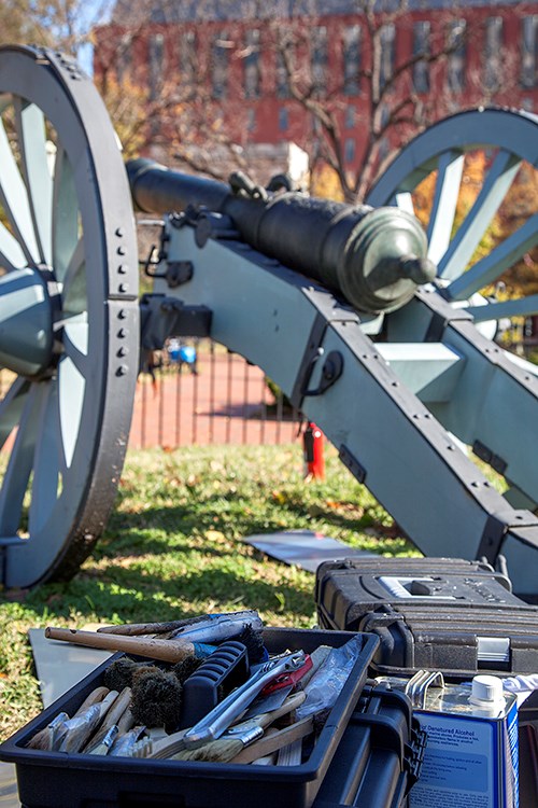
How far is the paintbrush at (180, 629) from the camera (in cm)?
210.9
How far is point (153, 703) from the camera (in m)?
1.687
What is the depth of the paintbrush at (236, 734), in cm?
154.7
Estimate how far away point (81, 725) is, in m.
1.643
